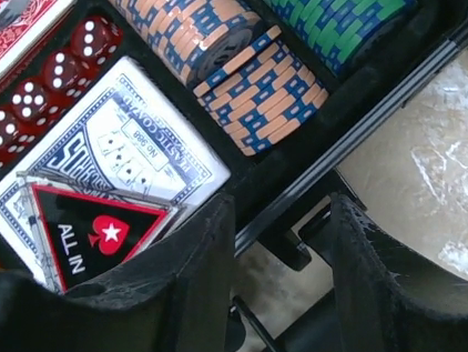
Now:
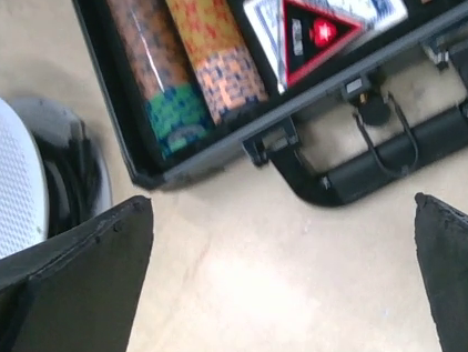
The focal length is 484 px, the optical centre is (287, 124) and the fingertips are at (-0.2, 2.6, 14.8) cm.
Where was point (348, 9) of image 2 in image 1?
[141, 185]
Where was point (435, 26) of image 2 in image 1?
[272, 209]
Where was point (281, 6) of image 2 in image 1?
[34, 203]
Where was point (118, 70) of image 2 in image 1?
out of view
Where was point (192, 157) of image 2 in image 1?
out of view
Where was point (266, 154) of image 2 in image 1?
out of view
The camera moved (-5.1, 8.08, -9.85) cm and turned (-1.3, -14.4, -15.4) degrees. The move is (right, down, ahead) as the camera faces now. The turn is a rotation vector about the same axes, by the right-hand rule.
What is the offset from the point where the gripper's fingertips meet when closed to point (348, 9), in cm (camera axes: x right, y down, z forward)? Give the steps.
Match in image 1: (141, 185)
Lens distortion: small
With the camera's turn undone = (141, 185) rotated by (1.3, 14.4, 15.4) degrees = (257, 148)
Disparity in y = 148 - 9 = 139 px
Pixels from centre = 148 - 124 = 24 px
Depth = (focal length · move down - pixels from centre · move ahead) / disparity = (484 · 8.08 - 24 · (-9.85)) / 139 = (3910.72 - (-236.4)) / 139 = 4147.12 / 139 = 29.8 cm
Right of the camera = (x - centre x) · depth / focal length = (348 - 287) · 29.8 / 484 = 3.8 cm
Down from the camera = (y - centre y) · depth / focal length = (9 - 124) · 29.8 / 484 = -7.1 cm
From the fingertips = (right, down, depth) - fingertips = (3.8, -7.1, 29.8) - (-0.2, 2.6, 14.8) = (4.0, -9.7, 15.0) cm
Between the fingers? no
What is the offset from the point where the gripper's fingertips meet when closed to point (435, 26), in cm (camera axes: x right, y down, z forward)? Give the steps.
Match in image 1: (272, 209)
Lens distortion: small
With the camera's turn undone = (272, 209) rotated by (1.3, 14.4, 15.4) degrees = (372, 209)
Disparity in y = 209 - 26 = 183 px
Pixels from centre = 209 - 124 = 85 px
Depth = (focal length · move down - pixels from centre · move ahead) / disparity = (484 · 8.08 - 85 · (-9.85)) / 183 = (3910.72 - (-837.25)) / 183 = 4747.97 / 183 = 25.9 cm
Right of the camera = (x - centre x) · depth / focal length = (435 - 287) · 25.9 / 484 = 7.9 cm
Down from the camera = (y - centre y) · depth / focal length = (26 - 124) · 25.9 / 484 = -5.2 cm
From the fingertips = (right, down, depth) - fingertips = (7.9, -5.2, 25.9) - (-0.2, 2.6, 14.8) = (8.1, -7.8, 11.1) cm
Between the fingers? no
